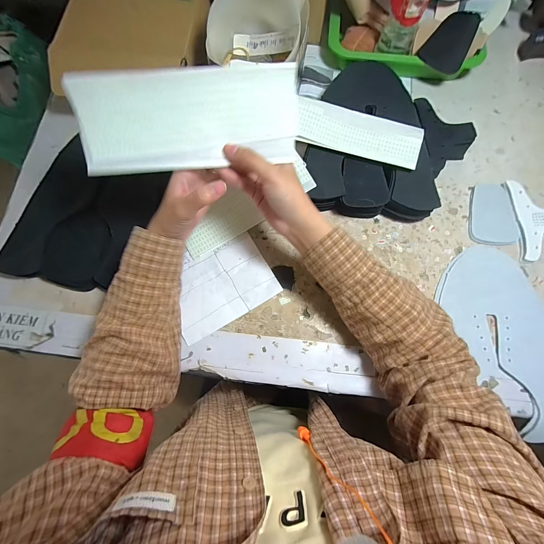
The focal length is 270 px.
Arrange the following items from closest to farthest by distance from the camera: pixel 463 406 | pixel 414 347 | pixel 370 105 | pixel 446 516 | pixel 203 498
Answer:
pixel 446 516
pixel 203 498
pixel 463 406
pixel 414 347
pixel 370 105

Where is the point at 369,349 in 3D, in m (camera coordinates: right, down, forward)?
(0.120, 0.097, 0.339)

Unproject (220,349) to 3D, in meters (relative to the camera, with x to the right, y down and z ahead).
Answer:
(-0.069, 0.104, 0.364)

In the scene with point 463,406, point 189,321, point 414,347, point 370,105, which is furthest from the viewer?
point 370,105

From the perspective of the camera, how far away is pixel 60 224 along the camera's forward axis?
0.39 m

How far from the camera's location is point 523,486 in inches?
7.12

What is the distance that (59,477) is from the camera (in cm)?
21.2

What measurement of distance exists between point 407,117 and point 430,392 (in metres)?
0.39

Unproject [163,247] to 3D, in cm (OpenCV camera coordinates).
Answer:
(-12.1, -2.7, 30.6)

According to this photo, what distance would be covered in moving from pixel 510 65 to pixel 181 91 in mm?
607

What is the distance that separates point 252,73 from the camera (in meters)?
0.26

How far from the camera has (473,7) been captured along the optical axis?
457mm

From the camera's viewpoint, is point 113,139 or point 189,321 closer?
point 113,139

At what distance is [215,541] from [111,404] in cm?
18.6

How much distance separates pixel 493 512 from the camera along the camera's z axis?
0.548 feet

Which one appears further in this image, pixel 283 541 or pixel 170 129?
pixel 170 129

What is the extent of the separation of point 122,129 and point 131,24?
0.31 meters

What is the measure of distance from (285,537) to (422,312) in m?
0.24

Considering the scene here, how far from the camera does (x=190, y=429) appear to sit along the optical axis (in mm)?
269

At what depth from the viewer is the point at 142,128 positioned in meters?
0.26

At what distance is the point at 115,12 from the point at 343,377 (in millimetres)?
637

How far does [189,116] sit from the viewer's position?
0.27m
